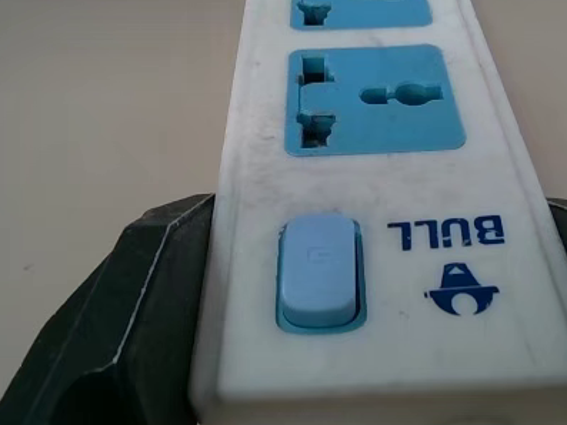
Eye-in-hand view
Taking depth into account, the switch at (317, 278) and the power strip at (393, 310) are 1 centimetre apart.
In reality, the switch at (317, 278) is 1 centimetre wide.
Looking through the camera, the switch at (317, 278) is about 8 centimetres away.
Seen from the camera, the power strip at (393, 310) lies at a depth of 8 centimetres.
